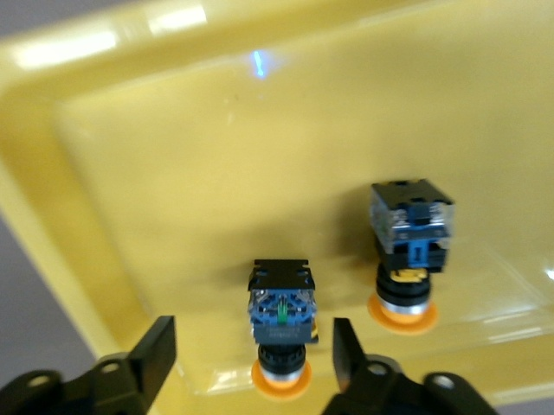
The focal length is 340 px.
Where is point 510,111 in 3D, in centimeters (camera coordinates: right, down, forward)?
(11.7, -4.9, 16.8)

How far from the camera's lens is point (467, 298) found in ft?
0.713

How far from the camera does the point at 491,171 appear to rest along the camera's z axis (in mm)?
181

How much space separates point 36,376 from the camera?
0.105 metres

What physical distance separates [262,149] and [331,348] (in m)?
0.150

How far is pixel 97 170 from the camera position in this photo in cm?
17.7

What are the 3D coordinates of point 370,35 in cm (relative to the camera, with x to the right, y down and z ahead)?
(4.2, -8.0, 15.3)

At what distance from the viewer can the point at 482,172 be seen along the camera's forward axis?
0.181 m

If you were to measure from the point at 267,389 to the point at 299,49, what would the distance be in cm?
19.1

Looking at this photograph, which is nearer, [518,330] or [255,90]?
[255,90]

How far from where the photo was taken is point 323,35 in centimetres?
15.2

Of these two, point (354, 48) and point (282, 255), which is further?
point (282, 255)

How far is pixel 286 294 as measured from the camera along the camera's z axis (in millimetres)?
178

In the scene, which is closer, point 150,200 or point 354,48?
point 354,48

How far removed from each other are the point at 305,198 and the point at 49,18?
0.147m

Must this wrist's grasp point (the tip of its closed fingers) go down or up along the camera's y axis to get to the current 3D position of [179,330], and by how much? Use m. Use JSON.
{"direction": "down", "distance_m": 0.022}

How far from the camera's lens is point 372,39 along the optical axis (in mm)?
153

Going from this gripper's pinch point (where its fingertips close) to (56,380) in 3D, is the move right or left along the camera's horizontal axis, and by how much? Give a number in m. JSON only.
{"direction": "left", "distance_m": 0.059}

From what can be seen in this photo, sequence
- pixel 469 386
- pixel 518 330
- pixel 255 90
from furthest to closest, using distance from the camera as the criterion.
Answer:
pixel 518 330
pixel 255 90
pixel 469 386

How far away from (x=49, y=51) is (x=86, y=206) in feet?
0.264

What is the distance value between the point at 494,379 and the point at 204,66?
0.865 feet

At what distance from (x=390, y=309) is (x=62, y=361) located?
0.225m

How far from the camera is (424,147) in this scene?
175 mm

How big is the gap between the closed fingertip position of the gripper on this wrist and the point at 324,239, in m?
0.065

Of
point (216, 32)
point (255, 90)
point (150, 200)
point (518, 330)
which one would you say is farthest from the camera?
point (518, 330)

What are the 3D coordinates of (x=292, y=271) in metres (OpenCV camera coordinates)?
(0.007, 0.035, 0.191)

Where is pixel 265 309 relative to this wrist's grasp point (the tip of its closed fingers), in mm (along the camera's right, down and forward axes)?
(3, -5, 18)
